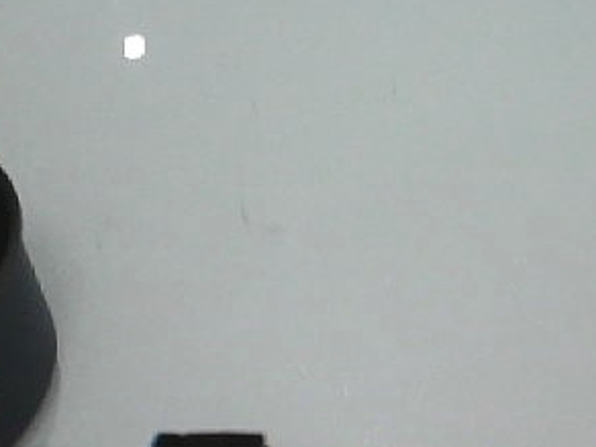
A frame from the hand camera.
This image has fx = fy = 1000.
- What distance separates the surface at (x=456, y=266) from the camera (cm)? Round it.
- 51 centimetres
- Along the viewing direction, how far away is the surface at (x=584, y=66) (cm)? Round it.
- 63 centimetres
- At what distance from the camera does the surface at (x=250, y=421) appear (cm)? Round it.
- 45 centimetres
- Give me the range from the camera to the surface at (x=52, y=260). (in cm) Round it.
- 54 centimetres
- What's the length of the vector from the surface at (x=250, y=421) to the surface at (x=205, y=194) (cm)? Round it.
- 16 centimetres
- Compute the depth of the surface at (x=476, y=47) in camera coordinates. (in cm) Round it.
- 65 centimetres
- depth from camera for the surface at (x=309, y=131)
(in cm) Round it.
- 60 centimetres
